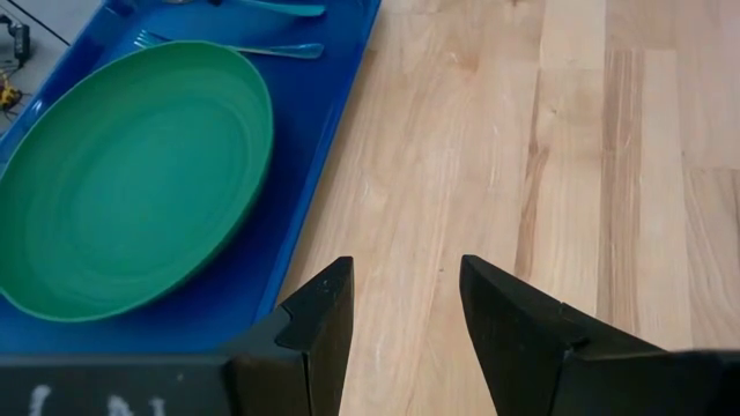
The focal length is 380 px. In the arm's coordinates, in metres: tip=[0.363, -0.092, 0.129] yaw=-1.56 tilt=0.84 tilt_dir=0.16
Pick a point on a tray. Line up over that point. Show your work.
Tray: at (199, 318)
Where the gripper would land: (429, 345)
Gap right in the picture ≈ -0.164 m
Gap up in the picture ≈ 0.024 m
Picture right, in the arm's axes = (cos(yaw), sin(yaw)) = (cos(-1.56), sin(-1.56)) = (0.011, -1.000)
Picture up, in the arm's axes = (-sin(yaw), cos(yaw)) = (1.000, 0.011)
Move = gap right × picture right + gap up × picture up = -0.164 × (0.011, -1.000) + 0.024 × (1.000, 0.011) = (0.022, 0.164) m
New position = tip + move = (0.363, -0.092) + (0.022, 0.164) = (0.385, 0.072) m
Distance to move = √(0.022² + 0.164²) = 0.165 m
Lined up before moving (within 0.02 m)? 0.165 ≥ 0.02, so no
